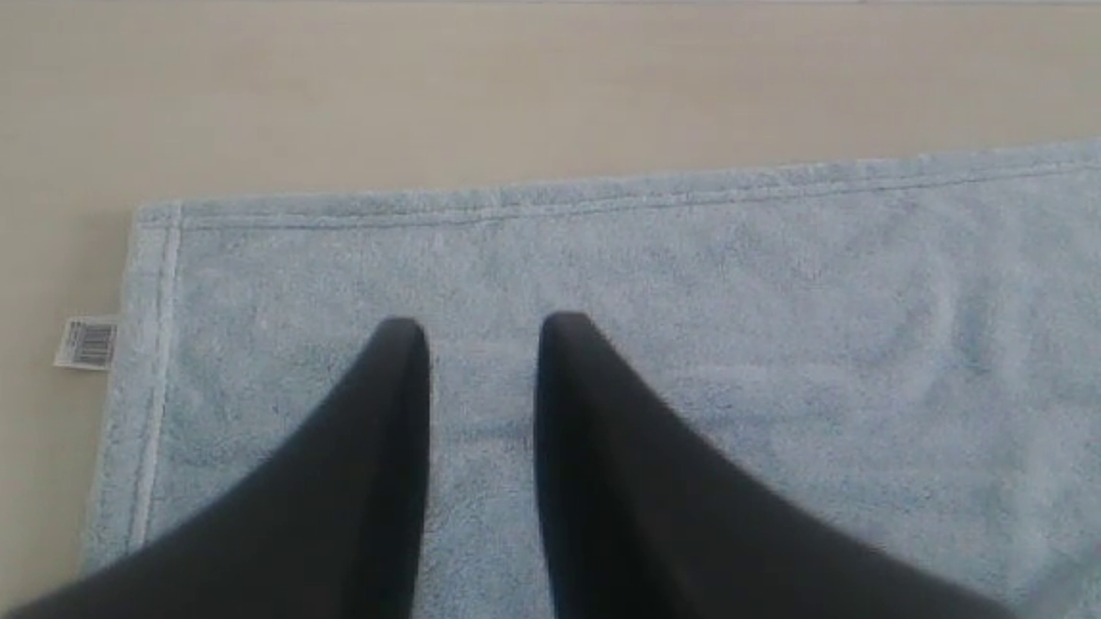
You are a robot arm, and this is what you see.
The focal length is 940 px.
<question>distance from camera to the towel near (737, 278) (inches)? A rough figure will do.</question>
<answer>Along the camera's viewing axis, the towel near (737, 278) is 18in out.</answer>
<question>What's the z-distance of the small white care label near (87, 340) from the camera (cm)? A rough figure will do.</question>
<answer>The camera is separated from the small white care label near (87, 340) by 40cm.</answer>
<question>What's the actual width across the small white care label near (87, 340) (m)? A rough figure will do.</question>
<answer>The true width of the small white care label near (87, 340) is 0.02m.</answer>
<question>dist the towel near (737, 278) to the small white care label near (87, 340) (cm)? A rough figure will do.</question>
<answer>The small white care label near (87, 340) lies at a distance from the towel near (737, 278) of about 29cm.</answer>
